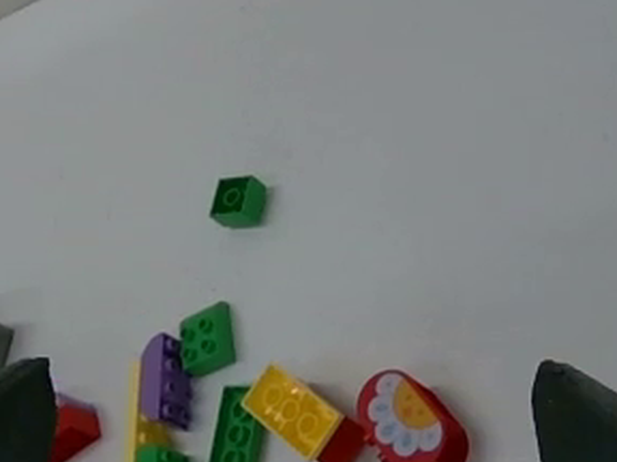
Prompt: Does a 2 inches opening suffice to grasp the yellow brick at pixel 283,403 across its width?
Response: Yes.

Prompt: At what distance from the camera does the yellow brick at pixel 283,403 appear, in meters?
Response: 0.488

